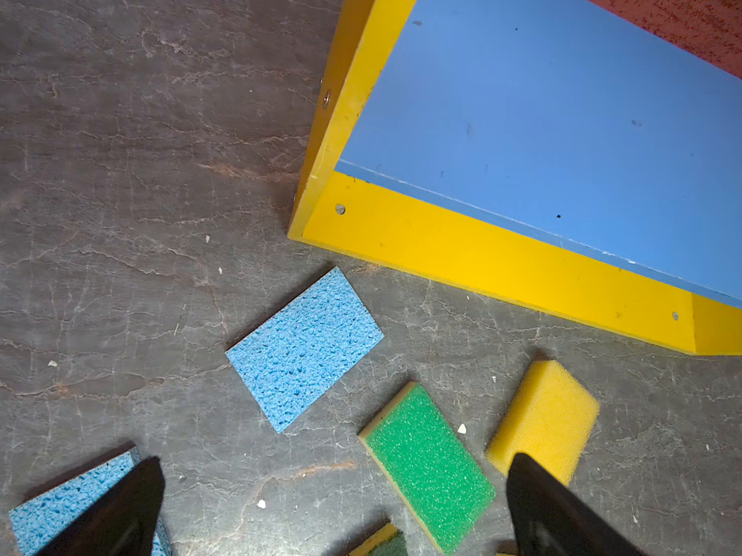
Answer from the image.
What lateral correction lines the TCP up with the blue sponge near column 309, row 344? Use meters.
I'd say 0.022 m left.

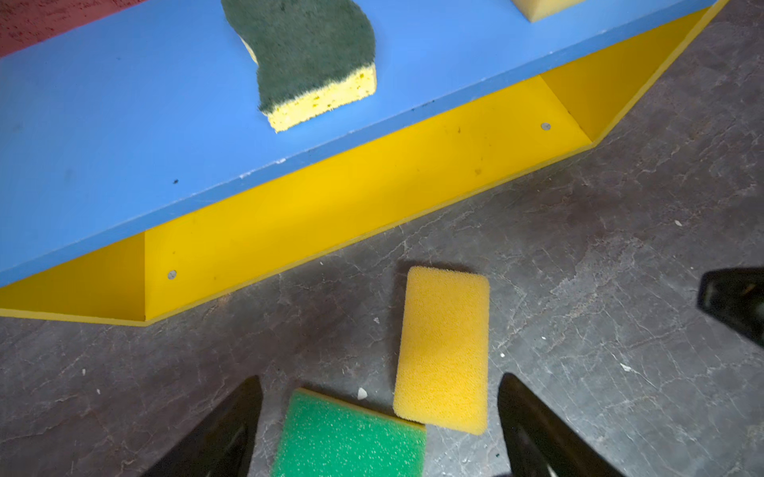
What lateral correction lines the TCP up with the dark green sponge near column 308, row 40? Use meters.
I'd say 0.039 m left.

